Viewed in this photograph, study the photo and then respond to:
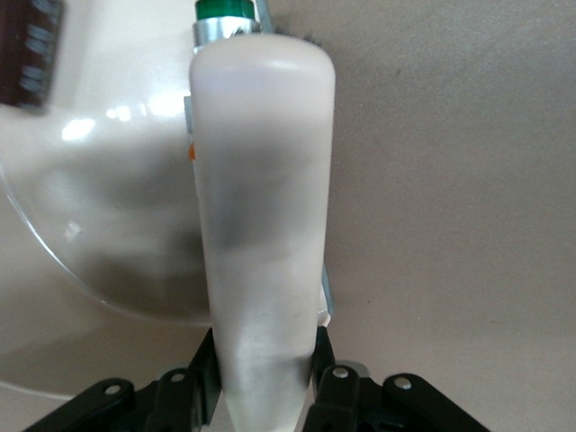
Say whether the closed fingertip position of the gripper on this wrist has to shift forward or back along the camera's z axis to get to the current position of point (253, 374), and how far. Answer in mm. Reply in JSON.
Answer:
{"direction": "back", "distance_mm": 39}

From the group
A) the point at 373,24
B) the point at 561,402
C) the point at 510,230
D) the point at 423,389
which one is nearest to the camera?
the point at 423,389

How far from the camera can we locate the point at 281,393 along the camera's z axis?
129 mm

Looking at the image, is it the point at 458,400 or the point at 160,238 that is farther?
the point at 458,400

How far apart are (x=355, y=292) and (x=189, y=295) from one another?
9.5cm

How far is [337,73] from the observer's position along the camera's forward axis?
160 millimetres

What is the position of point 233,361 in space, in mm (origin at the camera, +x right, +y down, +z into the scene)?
(-21, 52, 125)

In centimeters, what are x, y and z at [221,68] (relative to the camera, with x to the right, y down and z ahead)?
(-1.8, -3.9, 9.1)

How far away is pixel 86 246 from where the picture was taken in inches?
7.67

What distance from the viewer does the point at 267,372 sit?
0.406 feet

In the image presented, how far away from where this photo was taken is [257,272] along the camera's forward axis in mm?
110

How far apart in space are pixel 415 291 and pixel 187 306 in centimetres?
13.0

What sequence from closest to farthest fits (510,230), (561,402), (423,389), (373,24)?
1. (423,389)
2. (373,24)
3. (510,230)
4. (561,402)

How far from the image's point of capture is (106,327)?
0.639 ft

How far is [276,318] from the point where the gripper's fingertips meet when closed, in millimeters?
54

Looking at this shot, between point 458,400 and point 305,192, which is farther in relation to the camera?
point 458,400

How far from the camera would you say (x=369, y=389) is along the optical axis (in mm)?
114

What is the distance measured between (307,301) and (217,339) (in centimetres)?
3.7

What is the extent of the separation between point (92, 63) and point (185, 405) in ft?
0.51

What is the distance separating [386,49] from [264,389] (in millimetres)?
151

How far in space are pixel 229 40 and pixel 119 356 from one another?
164 millimetres

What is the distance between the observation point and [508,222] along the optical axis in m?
0.18

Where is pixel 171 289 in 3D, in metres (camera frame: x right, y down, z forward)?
(-0.068, 0.041, 0.200)

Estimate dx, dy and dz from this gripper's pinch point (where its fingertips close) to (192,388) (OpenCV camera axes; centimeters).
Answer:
(-2.0, -0.6, -5.5)

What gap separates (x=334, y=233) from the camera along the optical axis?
0.18 m

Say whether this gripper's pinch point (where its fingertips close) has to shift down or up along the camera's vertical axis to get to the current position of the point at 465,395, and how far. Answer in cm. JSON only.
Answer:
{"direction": "down", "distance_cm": 5.0}

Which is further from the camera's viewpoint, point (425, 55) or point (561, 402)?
point (561, 402)
